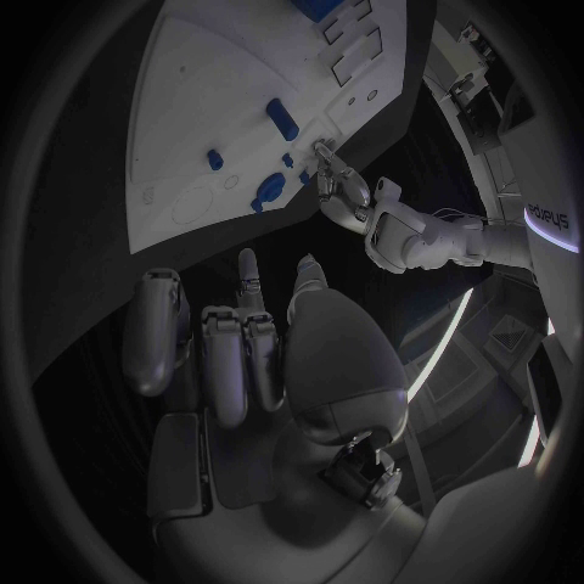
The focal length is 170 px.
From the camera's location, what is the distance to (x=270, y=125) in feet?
0.473

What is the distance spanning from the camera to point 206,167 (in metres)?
0.139

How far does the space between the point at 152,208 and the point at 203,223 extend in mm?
108

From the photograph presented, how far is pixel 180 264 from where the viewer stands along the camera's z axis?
1.006 feet

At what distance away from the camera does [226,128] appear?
4.53 inches

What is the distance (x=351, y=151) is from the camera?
0.369 m

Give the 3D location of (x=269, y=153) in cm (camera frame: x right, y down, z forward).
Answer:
(-2.7, -16.3, 20.7)

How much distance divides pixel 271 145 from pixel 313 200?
17.22 inches

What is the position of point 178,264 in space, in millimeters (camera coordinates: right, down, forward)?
(-234, -47, 299)

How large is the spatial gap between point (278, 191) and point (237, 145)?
0.511 feet

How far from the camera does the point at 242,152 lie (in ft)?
0.520

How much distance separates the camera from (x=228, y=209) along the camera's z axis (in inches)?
10.49

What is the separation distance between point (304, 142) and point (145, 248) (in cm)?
27.7

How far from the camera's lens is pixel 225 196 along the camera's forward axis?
0.228 meters

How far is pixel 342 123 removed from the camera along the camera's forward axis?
21.9cm

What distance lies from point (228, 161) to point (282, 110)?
75mm

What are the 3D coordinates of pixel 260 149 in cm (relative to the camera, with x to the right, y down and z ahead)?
(-3.4, -14.3, 17.2)
